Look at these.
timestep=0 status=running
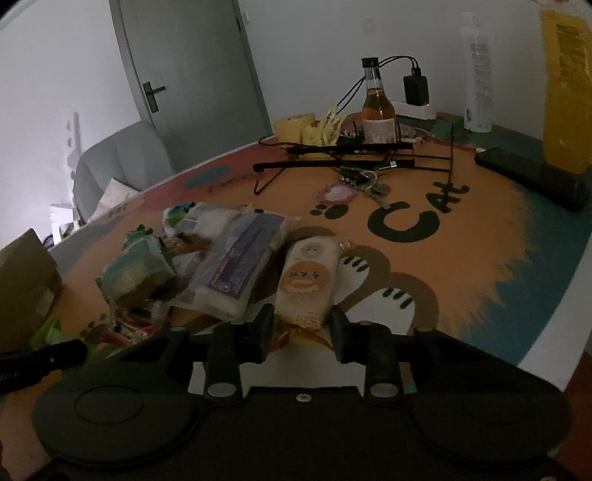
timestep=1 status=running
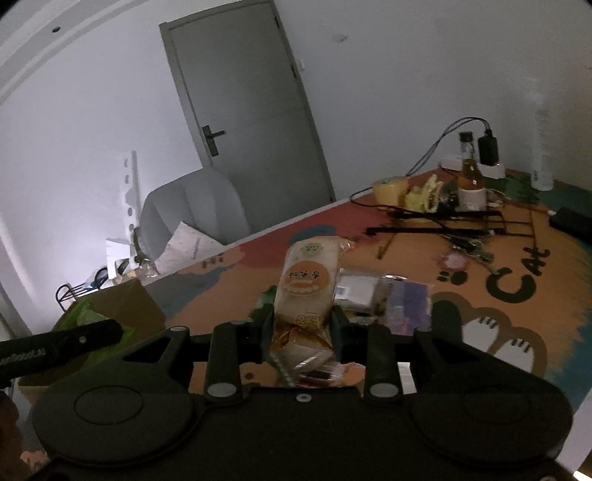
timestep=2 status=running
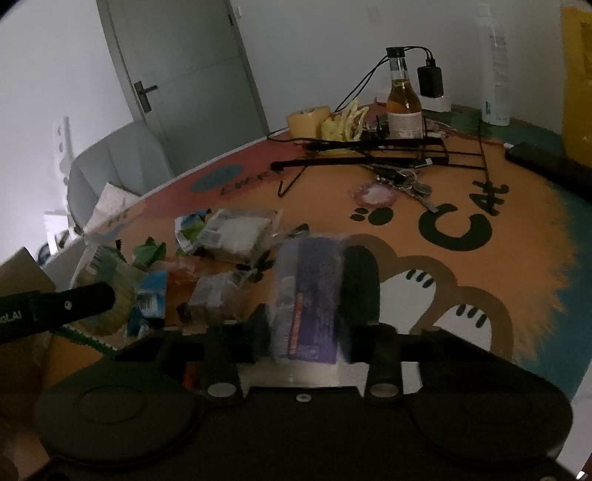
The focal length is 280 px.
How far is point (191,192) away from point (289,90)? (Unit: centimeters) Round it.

119 centimetres.

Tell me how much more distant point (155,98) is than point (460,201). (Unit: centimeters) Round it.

124 centimetres.

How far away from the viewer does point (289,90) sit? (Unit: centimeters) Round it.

134 centimetres.

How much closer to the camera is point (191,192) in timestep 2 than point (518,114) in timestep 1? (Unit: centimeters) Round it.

6 centimetres.

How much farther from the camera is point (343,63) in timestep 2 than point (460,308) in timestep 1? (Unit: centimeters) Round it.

59 centimetres.

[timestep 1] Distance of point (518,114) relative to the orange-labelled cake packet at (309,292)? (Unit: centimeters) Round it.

74 centimetres.

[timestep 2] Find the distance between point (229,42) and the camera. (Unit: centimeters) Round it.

151 centimetres.

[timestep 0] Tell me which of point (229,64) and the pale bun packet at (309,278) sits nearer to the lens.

The pale bun packet at (309,278).

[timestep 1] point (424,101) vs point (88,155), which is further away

Point (88,155).

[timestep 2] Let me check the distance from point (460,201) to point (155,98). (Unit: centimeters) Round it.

193 centimetres.

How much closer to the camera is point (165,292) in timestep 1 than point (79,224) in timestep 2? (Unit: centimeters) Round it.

30 centimetres.

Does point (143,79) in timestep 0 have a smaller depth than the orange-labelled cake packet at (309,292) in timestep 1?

No.

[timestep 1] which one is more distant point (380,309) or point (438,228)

Point (438,228).

